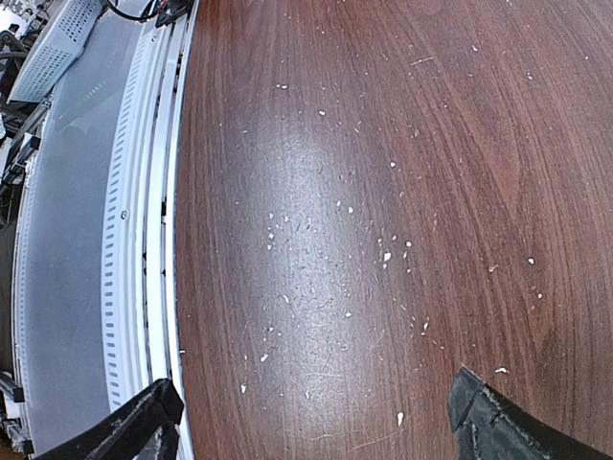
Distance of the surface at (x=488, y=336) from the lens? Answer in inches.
Somewhere near 6.5 inches.
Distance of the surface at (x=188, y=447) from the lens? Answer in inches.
Somewhere near 9.1 inches.
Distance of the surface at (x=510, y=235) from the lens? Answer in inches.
Somewhere near 6.7 inches.
